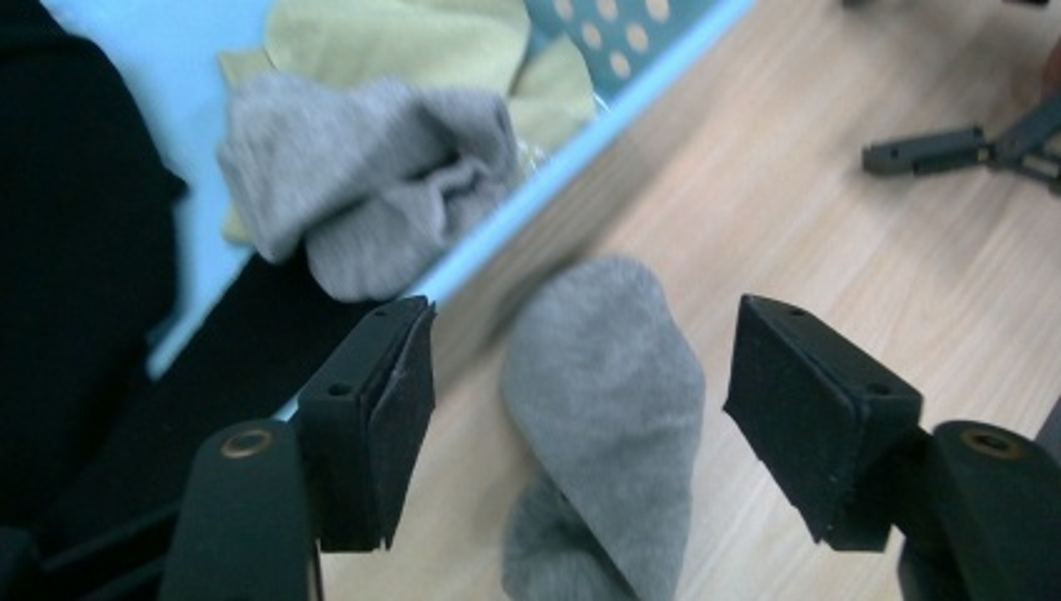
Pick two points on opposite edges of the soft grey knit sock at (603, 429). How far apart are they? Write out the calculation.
True span ≈ 6.1 cm
Endpoints: (521, 429), (699, 429)
Apparent span = 699 - 521 = 178 px
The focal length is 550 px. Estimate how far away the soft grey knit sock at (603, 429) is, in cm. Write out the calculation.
Depth = focal length * true span / apparent span = 550 * 6.1 / 178 = 18.8 cm
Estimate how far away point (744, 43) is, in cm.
24.0
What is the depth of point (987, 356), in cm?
23.8
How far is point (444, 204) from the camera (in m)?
0.127
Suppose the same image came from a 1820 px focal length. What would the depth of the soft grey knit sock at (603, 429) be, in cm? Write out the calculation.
Depth = focal length * true span / apparent span = 1820 * 6.1 / 178 = 62.4 cm
